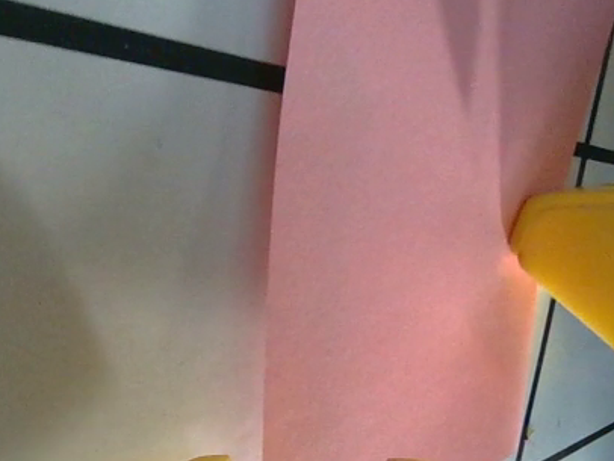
i need the depth for the spot at (176, 165)
Use metres. Format: JSON
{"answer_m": 0.083}

i need the depth for the spot at (360, 165)
Use metres. Format: JSON
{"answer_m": 0.106}

i need the depth for the spot at (210, 259)
Use metres. Format: JSON
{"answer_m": 0.090}

